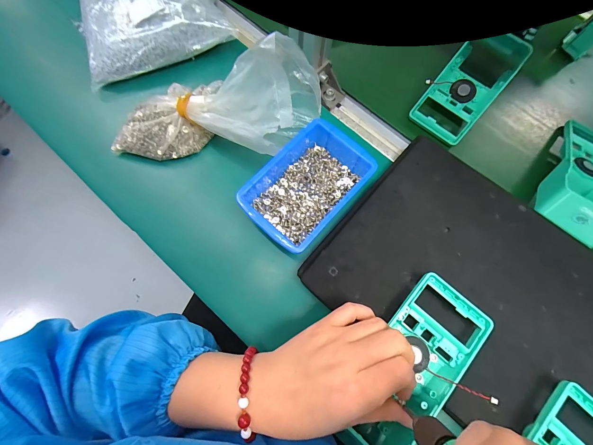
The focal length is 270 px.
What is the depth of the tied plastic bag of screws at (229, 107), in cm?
32.2
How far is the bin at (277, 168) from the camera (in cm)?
32.7
